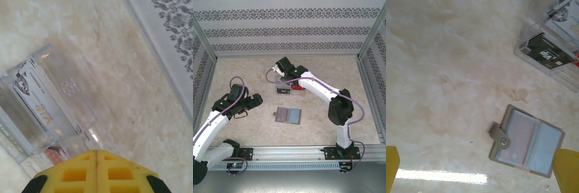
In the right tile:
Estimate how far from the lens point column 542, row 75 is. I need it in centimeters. 33 cm or so.
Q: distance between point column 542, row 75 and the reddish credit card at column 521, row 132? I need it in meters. About 0.13 m.
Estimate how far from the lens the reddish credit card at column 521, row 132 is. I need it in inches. Looks like 12 in.
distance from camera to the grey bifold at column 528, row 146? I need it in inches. Estimated at 12 in.
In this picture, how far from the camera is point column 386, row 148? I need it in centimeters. Around 8 cm.
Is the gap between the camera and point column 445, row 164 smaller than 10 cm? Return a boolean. false
